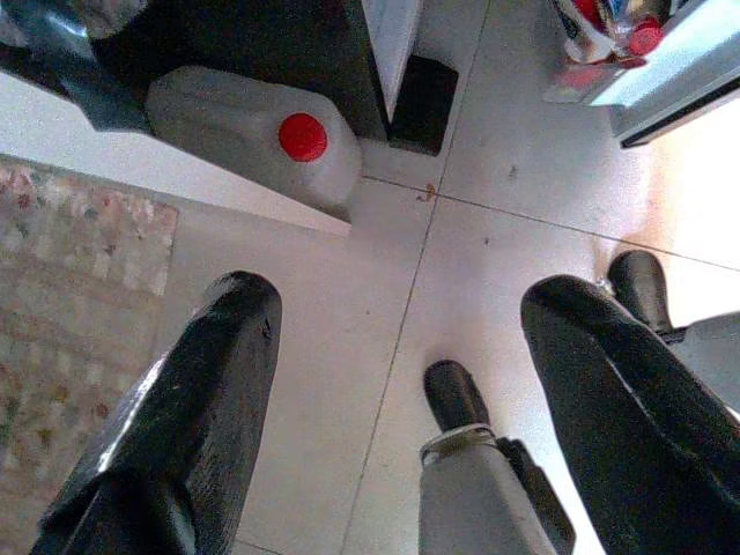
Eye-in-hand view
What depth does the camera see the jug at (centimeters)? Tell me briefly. The jug has a depth from the camera of 45.3 centimetres.
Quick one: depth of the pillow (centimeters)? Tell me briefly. I can't answer that: there isn't a pillow in the photo.
